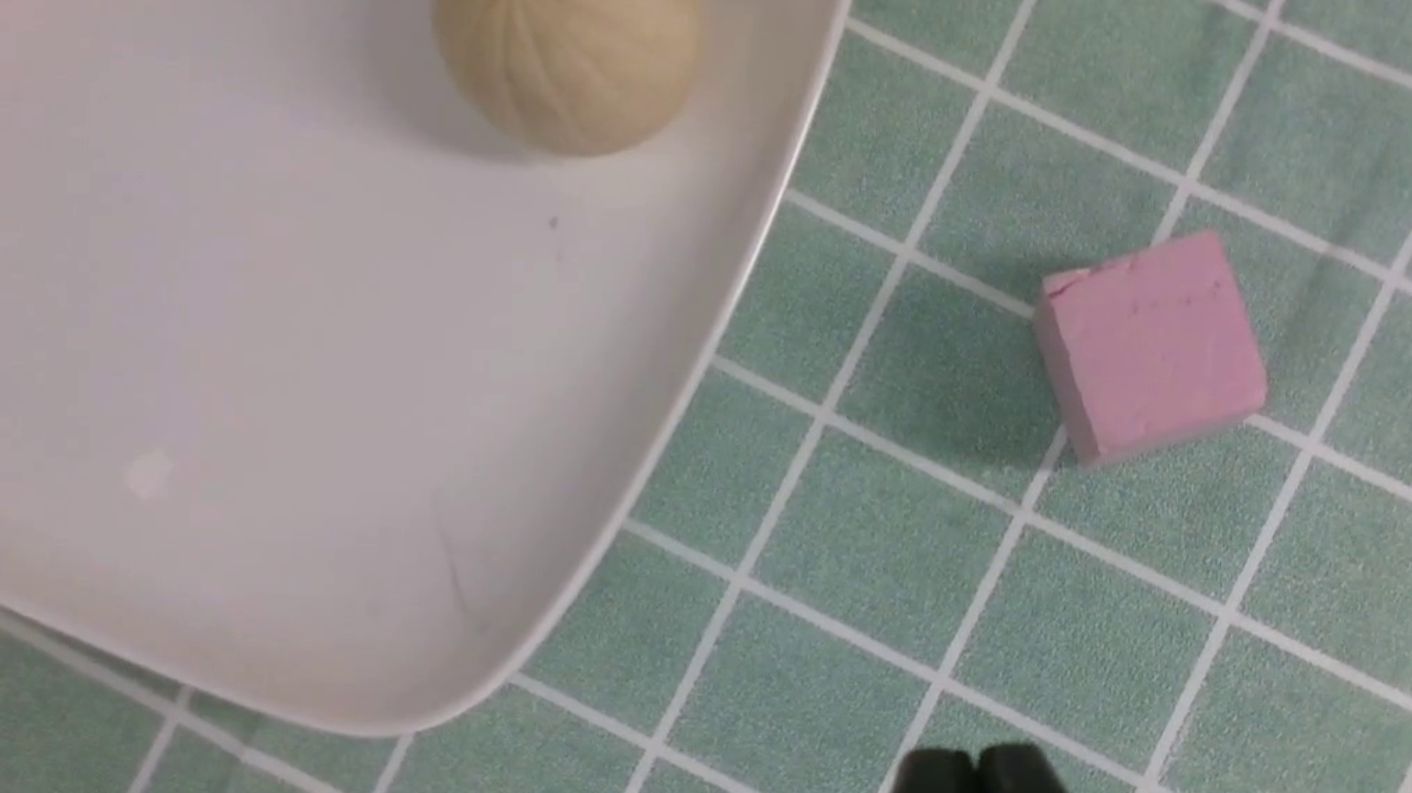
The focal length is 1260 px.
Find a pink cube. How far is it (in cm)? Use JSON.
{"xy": [1150, 345], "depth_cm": 23.1}
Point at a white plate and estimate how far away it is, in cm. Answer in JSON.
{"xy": [280, 452], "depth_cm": 27.3}
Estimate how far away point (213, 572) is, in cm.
27.2
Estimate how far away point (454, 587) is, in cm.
26.5
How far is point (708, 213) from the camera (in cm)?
26.8
